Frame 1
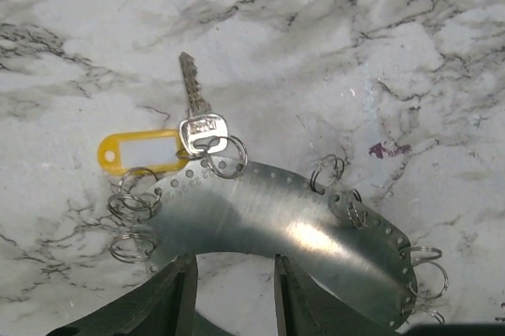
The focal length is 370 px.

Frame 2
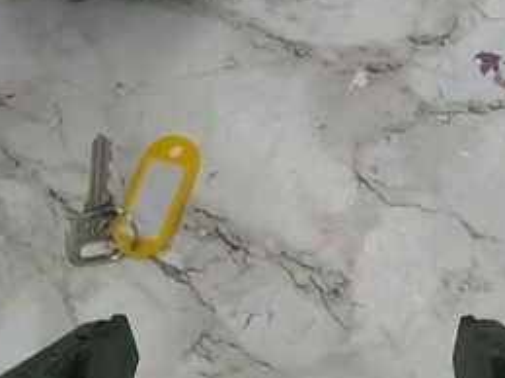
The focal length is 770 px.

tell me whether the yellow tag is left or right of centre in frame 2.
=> Left
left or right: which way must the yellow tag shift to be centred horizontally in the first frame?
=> Right
